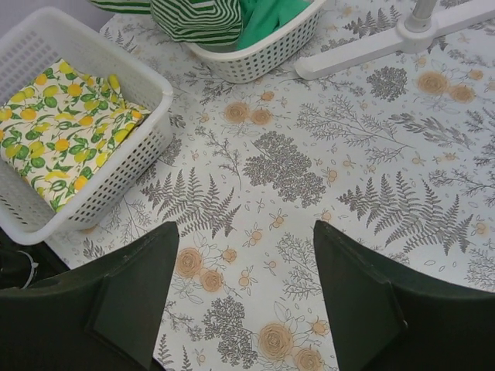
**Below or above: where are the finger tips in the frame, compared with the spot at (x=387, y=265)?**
Above

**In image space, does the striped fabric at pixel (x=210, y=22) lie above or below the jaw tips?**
Above

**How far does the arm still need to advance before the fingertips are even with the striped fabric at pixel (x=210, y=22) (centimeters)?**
~31.3 centimeters

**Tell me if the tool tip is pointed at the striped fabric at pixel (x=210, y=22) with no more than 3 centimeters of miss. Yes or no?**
No

